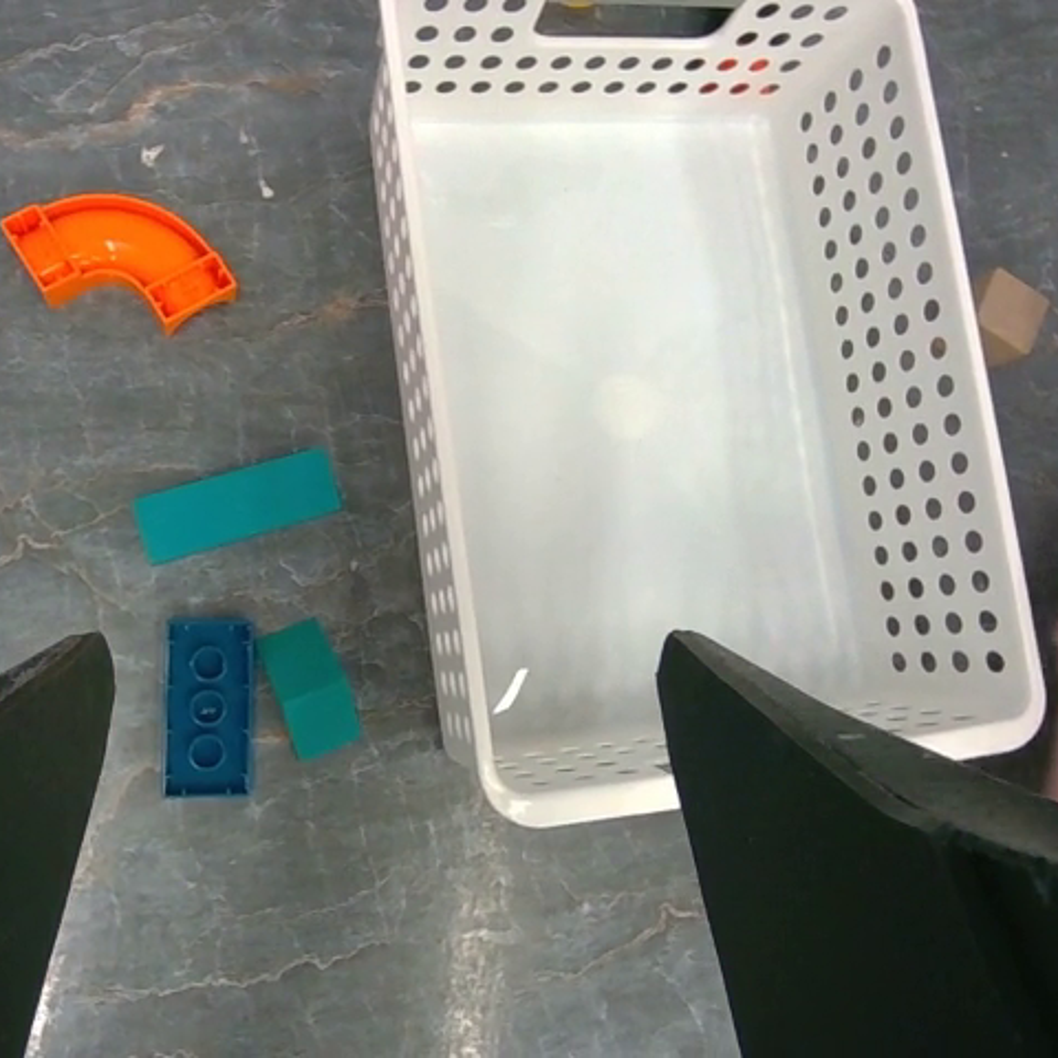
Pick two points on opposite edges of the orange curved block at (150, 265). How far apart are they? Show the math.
Physical size ~ 8.7 cm
Edges: (6, 233), (236, 285)
Apparent size = sqrt((236 - 6)**2 + (285 - 233)**2) = 236 px
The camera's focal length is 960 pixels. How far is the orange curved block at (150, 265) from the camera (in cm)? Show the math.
Depth = focal length * physical size / apparent size = 960 * 8.7 / 236 = 35.4 cm
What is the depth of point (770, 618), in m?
0.405
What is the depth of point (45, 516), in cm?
35.6
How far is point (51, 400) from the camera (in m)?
0.362
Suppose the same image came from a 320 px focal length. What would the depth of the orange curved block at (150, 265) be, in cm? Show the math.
Depth = focal length * physical size / apparent size = 320 * 8.7 / 236 = 11.8 cm
